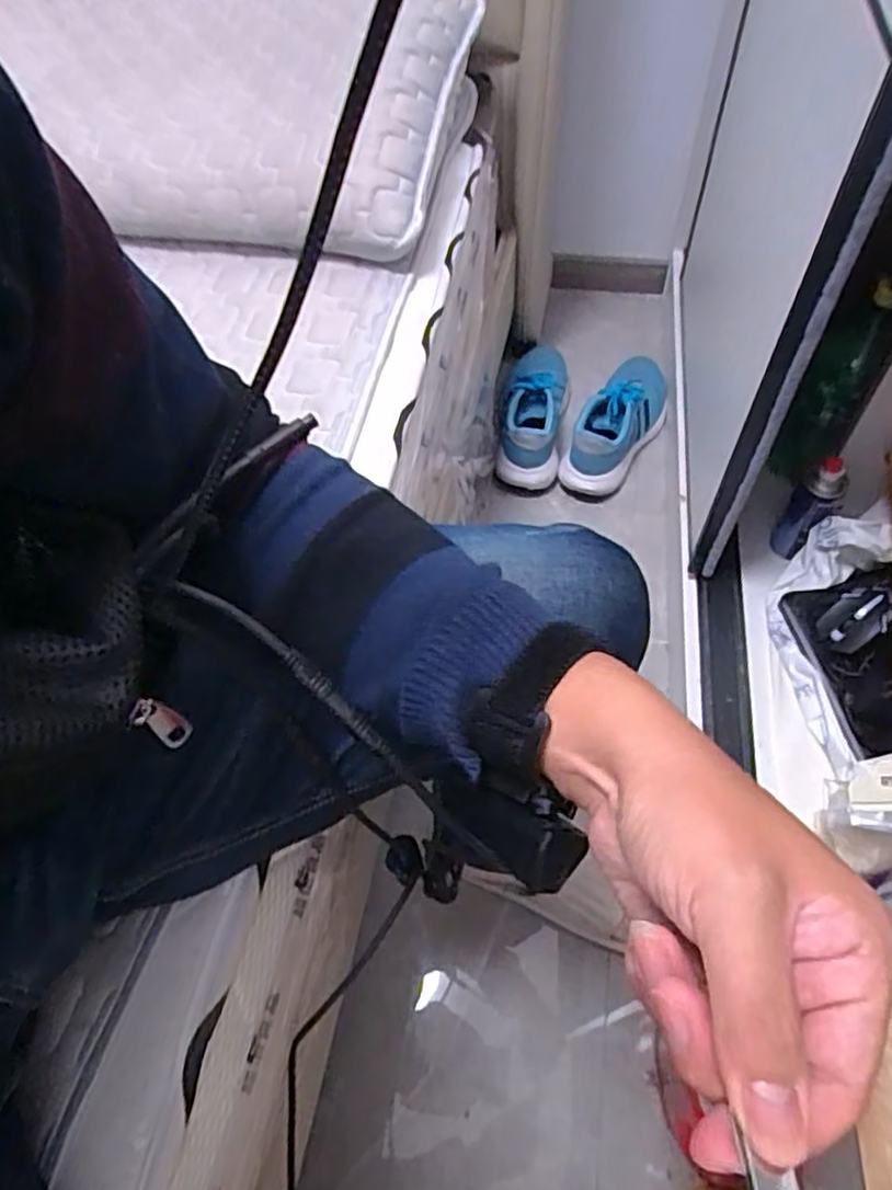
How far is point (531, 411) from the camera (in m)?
1.14
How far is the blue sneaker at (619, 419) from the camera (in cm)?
119.0
